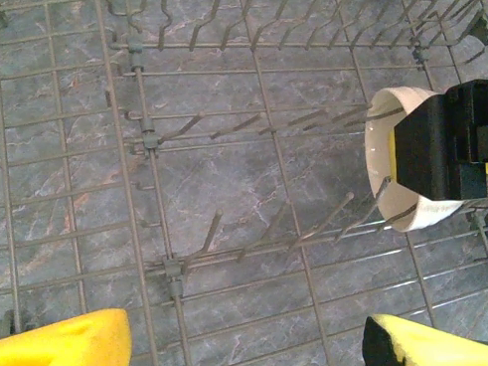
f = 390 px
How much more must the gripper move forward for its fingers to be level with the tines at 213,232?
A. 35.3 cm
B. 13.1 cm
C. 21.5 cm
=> C.
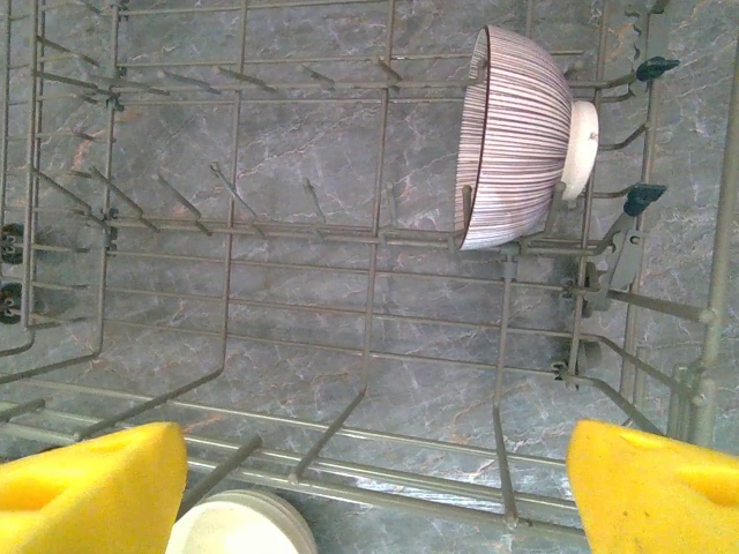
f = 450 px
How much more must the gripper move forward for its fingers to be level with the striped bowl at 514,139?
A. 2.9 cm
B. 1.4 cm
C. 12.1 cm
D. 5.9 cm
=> C.
